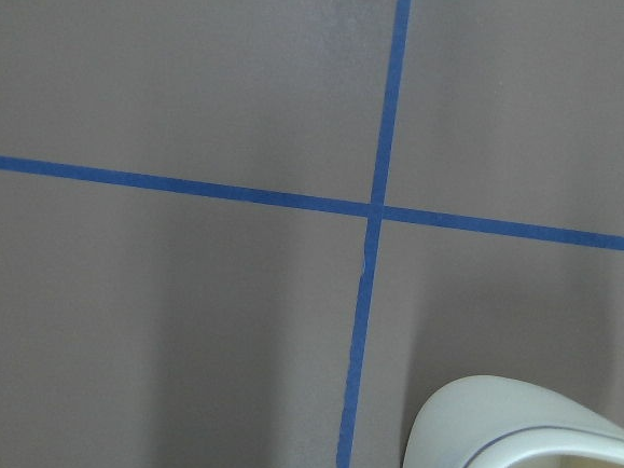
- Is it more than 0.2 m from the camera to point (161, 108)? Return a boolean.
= True
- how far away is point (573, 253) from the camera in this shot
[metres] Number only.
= 0.352
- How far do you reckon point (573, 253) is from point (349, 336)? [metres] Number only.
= 0.171
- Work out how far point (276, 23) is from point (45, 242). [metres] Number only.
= 0.232
